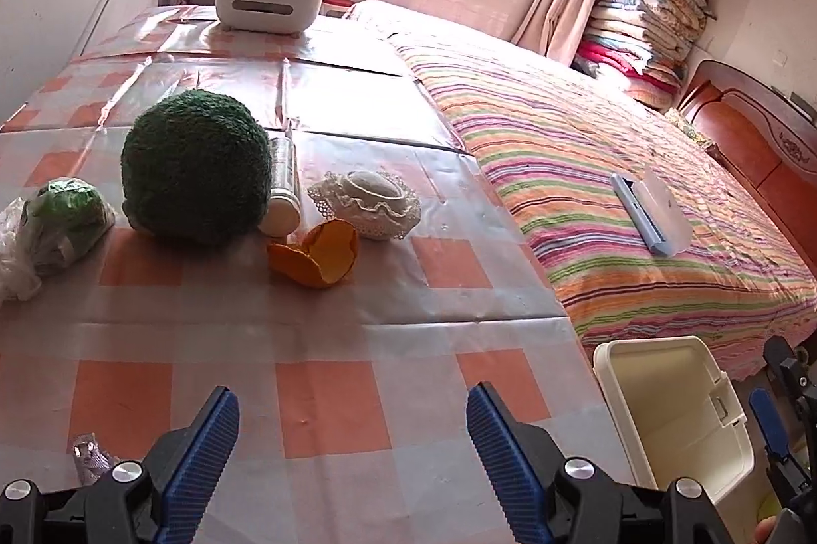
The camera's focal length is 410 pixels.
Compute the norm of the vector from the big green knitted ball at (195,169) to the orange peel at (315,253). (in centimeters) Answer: 9.0cm
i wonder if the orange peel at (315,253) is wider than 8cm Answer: no
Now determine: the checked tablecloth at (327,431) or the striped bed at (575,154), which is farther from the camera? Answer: the striped bed
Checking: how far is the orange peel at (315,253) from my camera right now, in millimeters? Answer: 252mm
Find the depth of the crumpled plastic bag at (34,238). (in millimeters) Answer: 187mm
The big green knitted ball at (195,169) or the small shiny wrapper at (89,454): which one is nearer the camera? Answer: the small shiny wrapper
